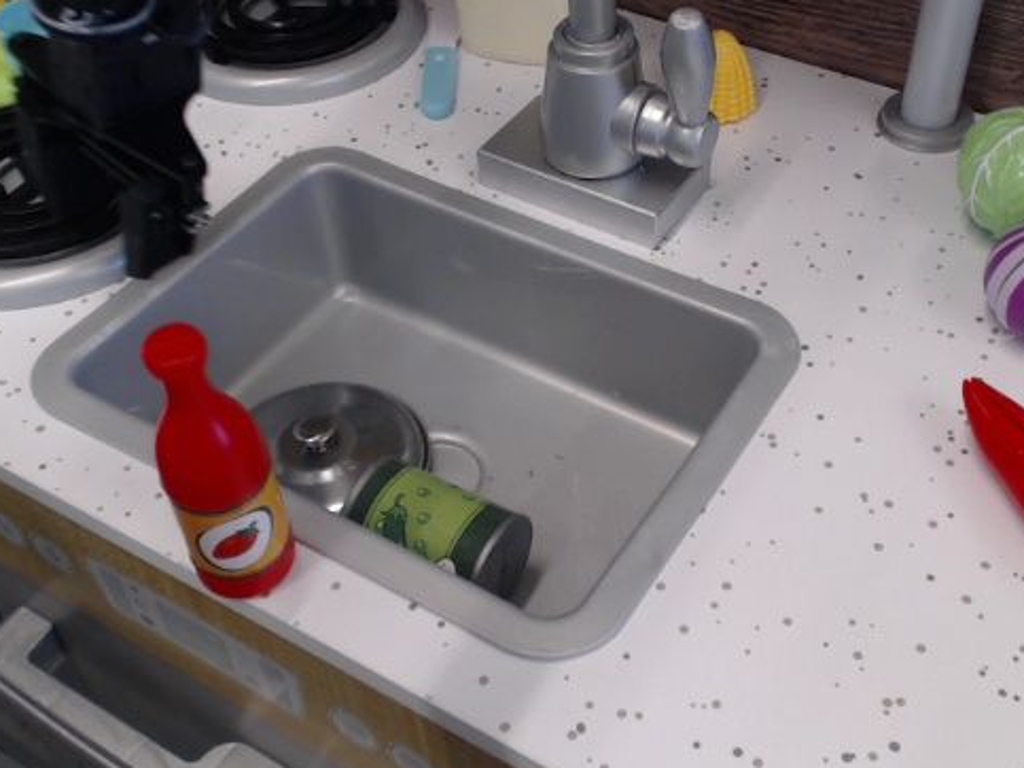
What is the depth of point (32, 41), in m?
0.481
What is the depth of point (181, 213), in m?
0.474
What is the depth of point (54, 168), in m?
0.515
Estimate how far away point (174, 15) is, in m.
0.455
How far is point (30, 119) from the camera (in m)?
0.488
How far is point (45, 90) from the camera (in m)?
0.490
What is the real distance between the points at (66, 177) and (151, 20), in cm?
10.7
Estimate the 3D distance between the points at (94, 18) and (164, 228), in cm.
8.3
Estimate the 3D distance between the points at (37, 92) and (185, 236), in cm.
7.5
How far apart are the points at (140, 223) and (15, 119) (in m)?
0.071
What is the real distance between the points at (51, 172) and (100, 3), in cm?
11.3
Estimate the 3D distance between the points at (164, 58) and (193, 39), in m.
0.014
